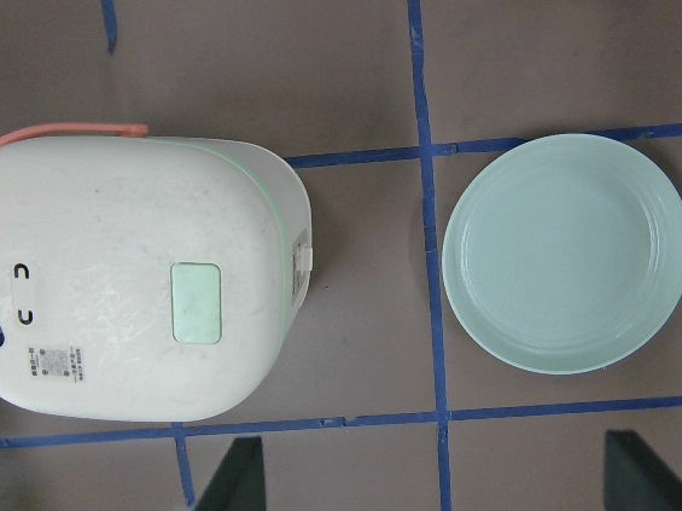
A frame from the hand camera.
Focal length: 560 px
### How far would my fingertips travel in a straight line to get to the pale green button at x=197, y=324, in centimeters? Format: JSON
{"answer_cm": 18.3}

